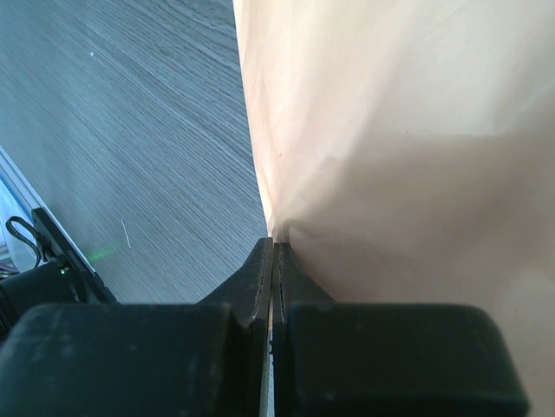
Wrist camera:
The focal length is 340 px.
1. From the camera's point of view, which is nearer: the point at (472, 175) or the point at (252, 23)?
point at (472, 175)
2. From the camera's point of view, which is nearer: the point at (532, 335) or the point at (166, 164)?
point at (532, 335)
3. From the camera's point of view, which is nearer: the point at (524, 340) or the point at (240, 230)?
point at (524, 340)
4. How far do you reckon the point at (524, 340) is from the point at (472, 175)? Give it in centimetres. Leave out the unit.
5.0
